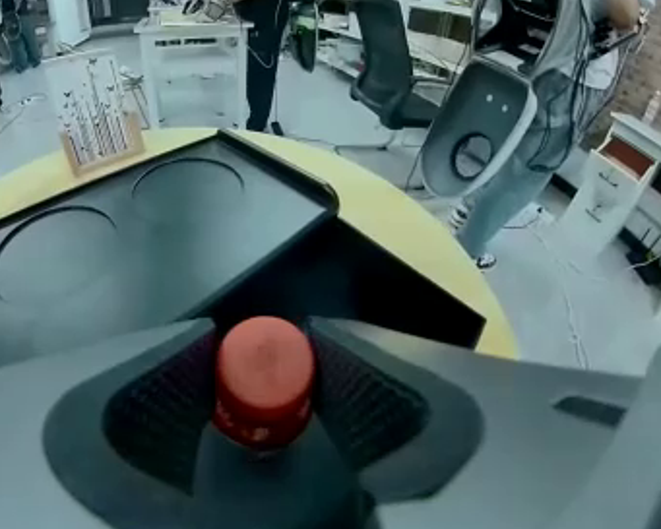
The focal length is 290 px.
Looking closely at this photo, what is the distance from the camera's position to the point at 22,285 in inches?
4.33

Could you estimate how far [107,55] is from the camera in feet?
0.714

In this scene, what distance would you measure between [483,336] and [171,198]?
0.884ft

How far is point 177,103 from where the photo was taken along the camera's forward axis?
1.972 metres

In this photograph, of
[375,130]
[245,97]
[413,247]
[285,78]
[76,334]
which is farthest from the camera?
[285,78]

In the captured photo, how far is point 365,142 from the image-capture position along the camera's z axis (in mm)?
1975

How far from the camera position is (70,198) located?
15.3cm

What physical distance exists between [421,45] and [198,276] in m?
2.719

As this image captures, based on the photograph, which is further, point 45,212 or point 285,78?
point 285,78

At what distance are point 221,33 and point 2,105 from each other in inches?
111.93

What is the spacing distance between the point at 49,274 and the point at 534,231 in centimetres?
203.3

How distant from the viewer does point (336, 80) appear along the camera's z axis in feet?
9.468

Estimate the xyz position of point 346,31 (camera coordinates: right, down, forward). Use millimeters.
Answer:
(302, -2594, 2682)

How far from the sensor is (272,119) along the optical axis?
1977mm

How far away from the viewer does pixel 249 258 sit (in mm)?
164

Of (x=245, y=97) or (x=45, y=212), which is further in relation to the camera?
(x=245, y=97)

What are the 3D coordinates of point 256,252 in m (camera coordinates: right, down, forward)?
(-0.042, -0.006, 0.168)

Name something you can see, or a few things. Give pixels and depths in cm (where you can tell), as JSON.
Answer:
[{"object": "black box", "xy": [130, 248], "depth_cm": 14.7}, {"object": "red cap", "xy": [266, 378]}]
